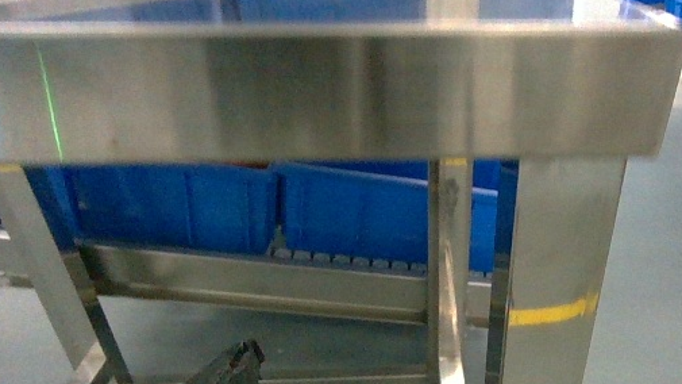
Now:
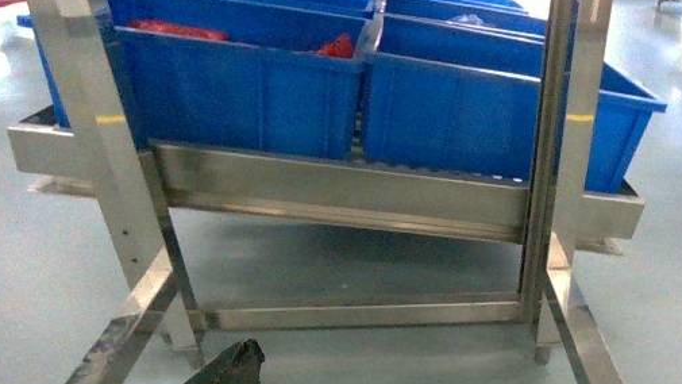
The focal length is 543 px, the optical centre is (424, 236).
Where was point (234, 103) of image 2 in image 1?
[162, 206]
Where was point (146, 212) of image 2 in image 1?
[77, 314]
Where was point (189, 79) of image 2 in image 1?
[120, 186]
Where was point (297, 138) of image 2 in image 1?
[221, 234]
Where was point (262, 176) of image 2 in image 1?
[189, 270]
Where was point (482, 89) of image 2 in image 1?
[386, 193]
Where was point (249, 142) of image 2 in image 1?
[178, 237]
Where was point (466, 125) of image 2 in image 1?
[374, 221]
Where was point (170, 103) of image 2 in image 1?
[105, 205]
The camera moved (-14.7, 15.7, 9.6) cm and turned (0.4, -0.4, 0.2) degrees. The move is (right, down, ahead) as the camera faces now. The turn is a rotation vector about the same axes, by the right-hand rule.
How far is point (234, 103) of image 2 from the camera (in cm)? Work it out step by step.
Match in image 1: (162, 206)
Lens distortion: small
With the camera's turn undone = (162, 206) rotated by (-0.4, 0.4, -0.2) degrees = (167, 211)
Shift in y = 211 - 103 = 108 px
Pixels from centre = 211 - 236 = -25 px
Depth = (focal length * move down - pixels from centre * move ahead) / shift = (543 * 15.7 - (-25) * 9.6) / 108 = (8525.1 - (-240)) / 108 = 8765.1 / 108 = 81.2 cm
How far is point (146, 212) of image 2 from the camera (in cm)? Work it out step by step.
Match in image 1: (77, 314)
Lens distortion: small
With the camera's turn undone = (77, 314) rotated by (-0.4, 0.4, -0.2) degrees = (82, 319)
Shift in y = 319 - 212 = 107 px
Pixels from centre = 319 - 236 = 83 px
Depth = (focal length * move down - pixels from centre * move ahead) / shift = (543 * 15.7 - 83 * 9.6) / 107 = (8525.1 - 796.8) / 107 = 7728.3 / 107 = 72.2 cm
